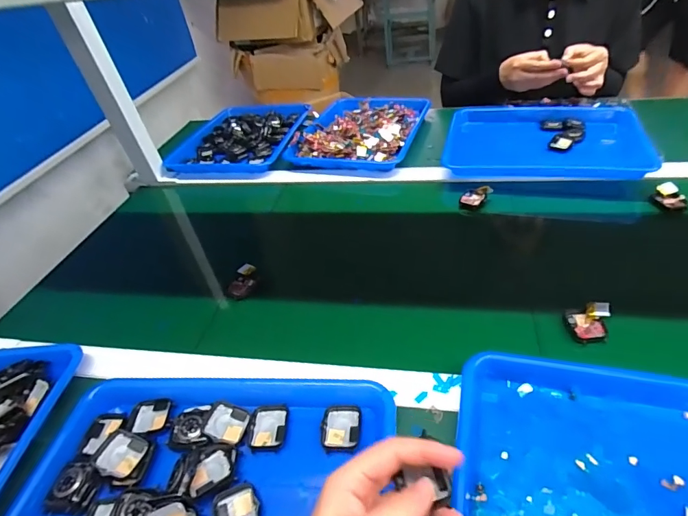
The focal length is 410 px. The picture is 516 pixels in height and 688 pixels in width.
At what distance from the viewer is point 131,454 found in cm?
40.1

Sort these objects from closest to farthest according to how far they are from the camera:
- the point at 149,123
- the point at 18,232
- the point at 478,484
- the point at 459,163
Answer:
the point at 478,484 < the point at 459,163 < the point at 18,232 < the point at 149,123

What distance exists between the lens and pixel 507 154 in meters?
0.716

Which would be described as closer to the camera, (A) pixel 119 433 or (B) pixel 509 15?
(A) pixel 119 433

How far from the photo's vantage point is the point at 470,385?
38.7 cm

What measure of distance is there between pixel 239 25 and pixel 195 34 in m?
0.267

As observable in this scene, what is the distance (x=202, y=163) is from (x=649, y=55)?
6.205ft

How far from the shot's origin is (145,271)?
90.5 cm

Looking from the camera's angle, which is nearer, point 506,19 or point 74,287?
point 74,287

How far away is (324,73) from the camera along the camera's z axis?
6.177 feet

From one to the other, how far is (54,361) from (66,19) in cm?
50.3

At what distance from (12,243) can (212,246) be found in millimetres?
631

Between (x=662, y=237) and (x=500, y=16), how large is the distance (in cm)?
104.4

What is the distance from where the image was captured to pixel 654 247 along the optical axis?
1432 mm

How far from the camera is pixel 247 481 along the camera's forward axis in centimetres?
37.1

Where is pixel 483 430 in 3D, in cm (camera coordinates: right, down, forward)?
(13.2, 16.2, 37.4)

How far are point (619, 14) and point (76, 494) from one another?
3.906 feet

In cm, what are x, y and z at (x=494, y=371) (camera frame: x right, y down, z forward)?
(15.5, 11.6, 40.9)

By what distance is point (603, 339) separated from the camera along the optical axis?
43.0 centimetres

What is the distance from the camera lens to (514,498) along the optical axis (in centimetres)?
33.1

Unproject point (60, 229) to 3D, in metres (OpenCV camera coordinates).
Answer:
(-0.933, -0.094, 1.384)

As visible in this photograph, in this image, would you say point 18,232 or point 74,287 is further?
point 18,232

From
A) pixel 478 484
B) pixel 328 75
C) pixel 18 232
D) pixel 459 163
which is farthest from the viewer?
pixel 328 75
